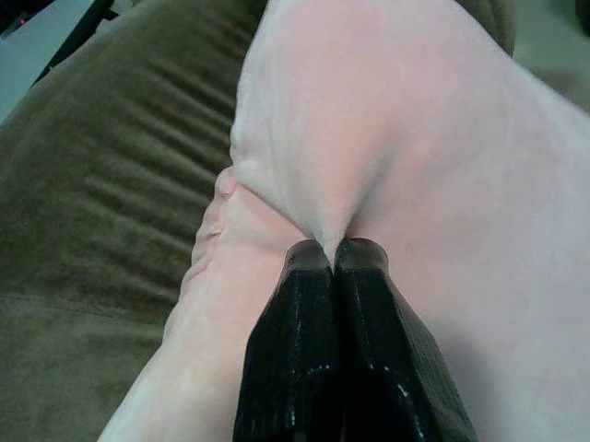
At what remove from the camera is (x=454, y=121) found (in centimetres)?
11.5

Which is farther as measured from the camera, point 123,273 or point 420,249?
point 123,273

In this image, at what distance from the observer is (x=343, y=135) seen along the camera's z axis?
10.5 centimetres

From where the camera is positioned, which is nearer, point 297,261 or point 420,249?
point 297,261

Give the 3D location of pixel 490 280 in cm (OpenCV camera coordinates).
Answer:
(6.1, 1.9, 11.8)

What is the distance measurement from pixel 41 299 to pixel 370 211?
0.34 m

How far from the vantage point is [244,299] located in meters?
0.12

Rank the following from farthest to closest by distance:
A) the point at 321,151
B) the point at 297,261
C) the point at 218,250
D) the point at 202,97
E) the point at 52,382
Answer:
the point at 202,97 → the point at 52,382 → the point at 218,250 → the point at 321,151 → the point at 297,261

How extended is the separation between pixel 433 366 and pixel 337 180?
53 mm

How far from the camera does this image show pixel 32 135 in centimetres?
40.2

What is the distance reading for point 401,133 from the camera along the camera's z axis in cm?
10.7

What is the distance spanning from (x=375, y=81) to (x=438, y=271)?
0.06m

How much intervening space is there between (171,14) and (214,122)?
147 mm

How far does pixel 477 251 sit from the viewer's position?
118 millimetres

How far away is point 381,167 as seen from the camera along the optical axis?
0.10 metres

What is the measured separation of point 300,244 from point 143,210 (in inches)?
13.96

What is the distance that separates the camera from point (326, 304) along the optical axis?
6.7 centimetres

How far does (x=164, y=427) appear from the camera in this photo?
108 mm

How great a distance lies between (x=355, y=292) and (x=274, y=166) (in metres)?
0.06

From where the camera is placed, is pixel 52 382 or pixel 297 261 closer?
pixel 297 261

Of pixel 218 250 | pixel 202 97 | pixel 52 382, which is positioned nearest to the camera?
pixel 218 250

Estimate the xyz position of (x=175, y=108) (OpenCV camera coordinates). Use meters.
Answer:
(-0.143, -0.132, 0.444)

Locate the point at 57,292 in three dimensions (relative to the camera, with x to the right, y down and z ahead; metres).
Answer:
(-0.215, 0.065, 0.339)
